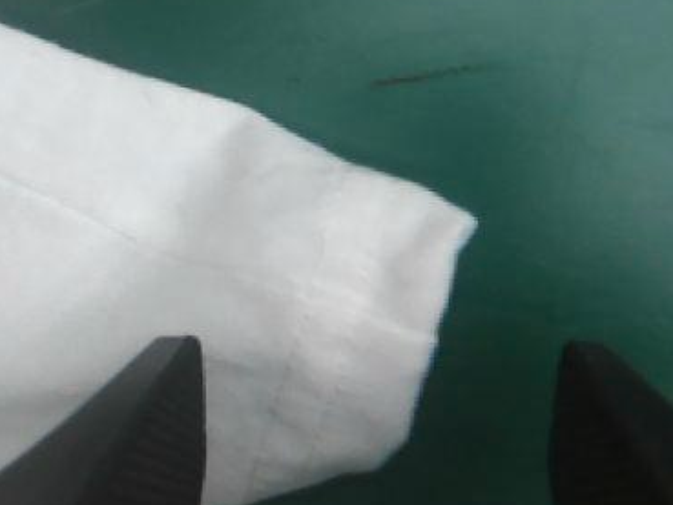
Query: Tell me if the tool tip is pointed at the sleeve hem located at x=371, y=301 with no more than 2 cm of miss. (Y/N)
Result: Y.
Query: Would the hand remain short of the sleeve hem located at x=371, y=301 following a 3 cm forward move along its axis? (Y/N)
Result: N.
